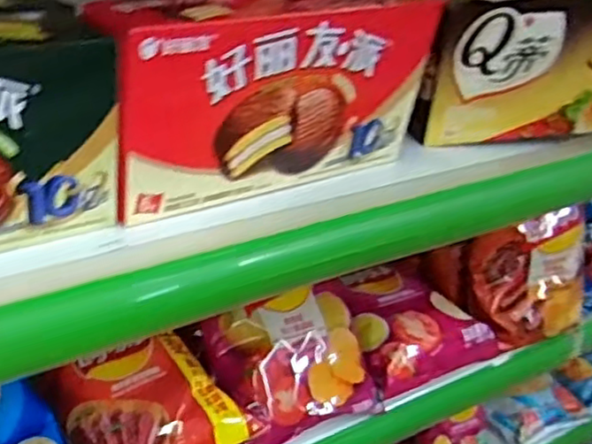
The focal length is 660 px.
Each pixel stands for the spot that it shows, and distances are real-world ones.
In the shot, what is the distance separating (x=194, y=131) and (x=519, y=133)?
1.077 feet

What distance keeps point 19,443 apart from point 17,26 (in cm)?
29.8

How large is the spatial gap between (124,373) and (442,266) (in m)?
0.417

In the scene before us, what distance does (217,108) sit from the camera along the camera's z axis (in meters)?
0.404

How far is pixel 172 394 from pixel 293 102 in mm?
257

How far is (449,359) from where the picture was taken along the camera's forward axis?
0.719 m

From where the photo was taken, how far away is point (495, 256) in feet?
2.523

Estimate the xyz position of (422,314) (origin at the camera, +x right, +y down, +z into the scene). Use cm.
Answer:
(12.5, 10.0, 72.1)

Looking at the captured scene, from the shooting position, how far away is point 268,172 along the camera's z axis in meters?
0.460

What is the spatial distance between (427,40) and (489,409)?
736 mm

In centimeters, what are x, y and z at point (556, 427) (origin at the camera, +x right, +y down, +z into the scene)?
(39.0, 32.4, 108.8)

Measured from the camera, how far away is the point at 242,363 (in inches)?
23.16

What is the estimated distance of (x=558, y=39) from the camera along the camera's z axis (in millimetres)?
581

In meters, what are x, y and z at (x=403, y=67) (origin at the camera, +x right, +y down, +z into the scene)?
(0.069, -0.103, 0.506)

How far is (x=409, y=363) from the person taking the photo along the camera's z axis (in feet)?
2.210

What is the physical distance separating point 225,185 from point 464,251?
416mm

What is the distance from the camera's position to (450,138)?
23.61 inches

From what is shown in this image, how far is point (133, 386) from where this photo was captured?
1.738 feet
